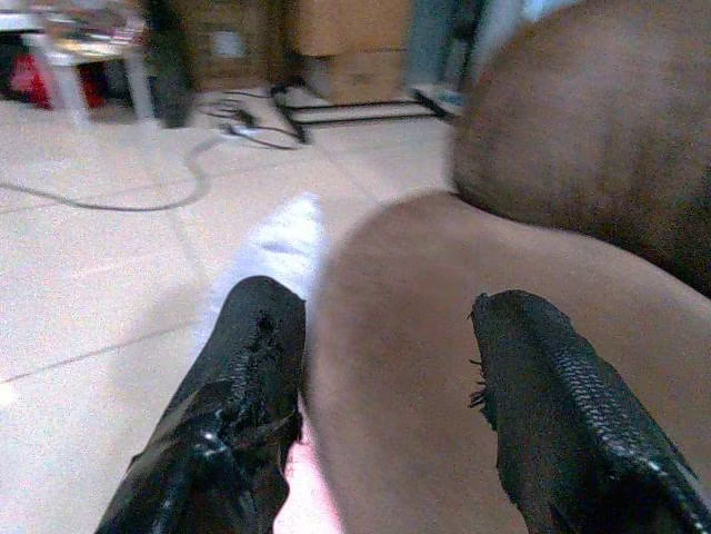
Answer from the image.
Looking through the camera, the spot at (206,259) is about 107.2 centimeters away.
Looking through the camera, the spot at (309,247) is about 55.9 centimeters away.
Looking through the camera, the spot at (440,217) is about 59.9 centimeters away.
